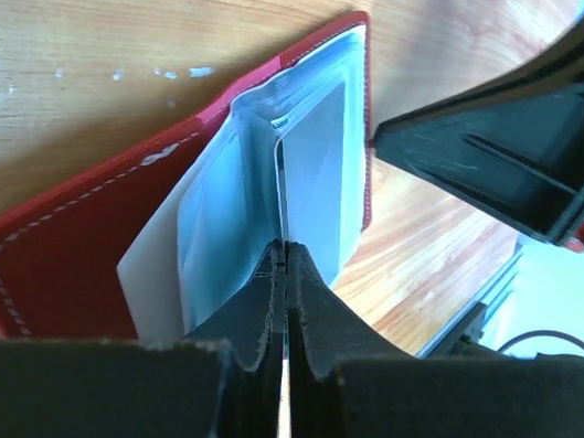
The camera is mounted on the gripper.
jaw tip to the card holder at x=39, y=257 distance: 7.1 cm
